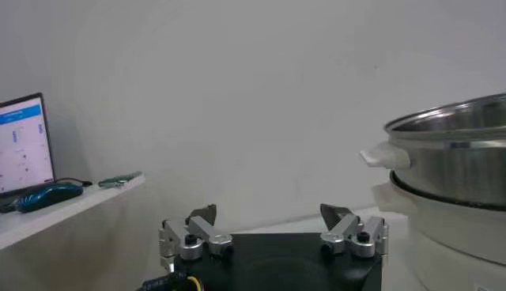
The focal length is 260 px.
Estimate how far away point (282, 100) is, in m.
0.637
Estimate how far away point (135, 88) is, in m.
0.691
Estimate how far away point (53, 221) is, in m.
0.365
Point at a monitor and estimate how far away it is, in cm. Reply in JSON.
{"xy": [27, 171], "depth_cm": 64.9}
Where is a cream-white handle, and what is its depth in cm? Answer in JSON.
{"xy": [387, 156], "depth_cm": 31.3}
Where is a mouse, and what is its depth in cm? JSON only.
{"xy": [44, 195], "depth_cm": 44.3}
